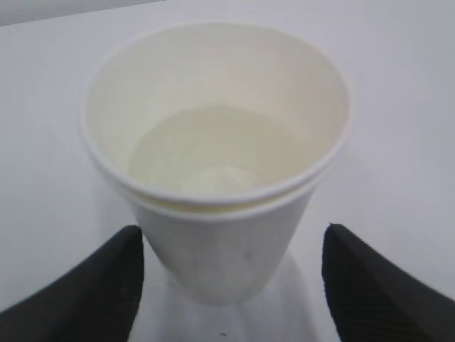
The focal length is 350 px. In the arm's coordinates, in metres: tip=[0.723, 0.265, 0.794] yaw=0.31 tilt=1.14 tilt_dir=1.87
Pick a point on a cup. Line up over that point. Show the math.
Cup: pixel (214, 185)
Spot straight below the gripper: (232, 280)
Offset right in the image ≈ -0.009 m
Offset up in the image ≈ 0.044 m
Image right, in the arm's axes = (cos(yaw), sin(yaw)) = (cos(0.31), sin(0.31)) = (0.952, 0.305)
Image up, in the arm's axes = (-sin(yaw), cos(yaw)) = (-0.305, 0.952)
Move = offset right × image right + offset up × image up = -0.009 × (0.952, 0.305) + 0.044 × (-0.305, 0.952) = (-0.022, 0.039) m
New position = tip + move = (0.723, 0.265) + (-0.022, 0.039) = (0.701, 0.304) m
Length of the move = √((-0.022)² + 0.039²) = 0.045 m
Lined up already (within 0.02 m)? 0.045 ≥ 0.02, so no
